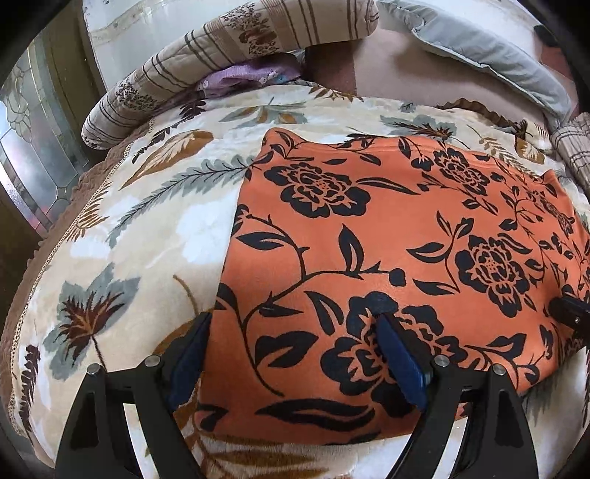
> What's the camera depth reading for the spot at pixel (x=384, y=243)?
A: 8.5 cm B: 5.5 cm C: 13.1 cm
C
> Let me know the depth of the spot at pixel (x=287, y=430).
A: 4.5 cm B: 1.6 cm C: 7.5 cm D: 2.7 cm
C
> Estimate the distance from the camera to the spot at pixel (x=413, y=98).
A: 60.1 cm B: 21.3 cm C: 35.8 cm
C
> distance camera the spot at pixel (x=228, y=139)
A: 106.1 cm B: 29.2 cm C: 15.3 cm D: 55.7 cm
B
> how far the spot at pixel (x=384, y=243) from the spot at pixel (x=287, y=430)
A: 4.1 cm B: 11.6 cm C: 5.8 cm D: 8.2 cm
B
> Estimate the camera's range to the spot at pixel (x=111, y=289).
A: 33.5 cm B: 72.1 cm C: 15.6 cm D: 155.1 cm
C
